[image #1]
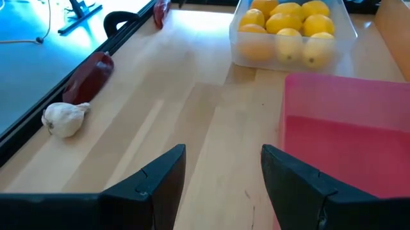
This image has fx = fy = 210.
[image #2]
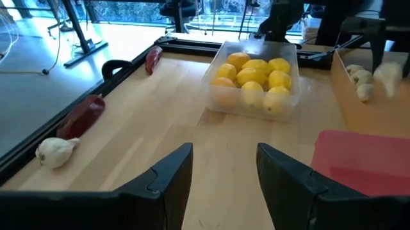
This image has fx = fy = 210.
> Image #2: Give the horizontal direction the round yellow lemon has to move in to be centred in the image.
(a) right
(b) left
b
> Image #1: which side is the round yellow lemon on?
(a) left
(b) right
b
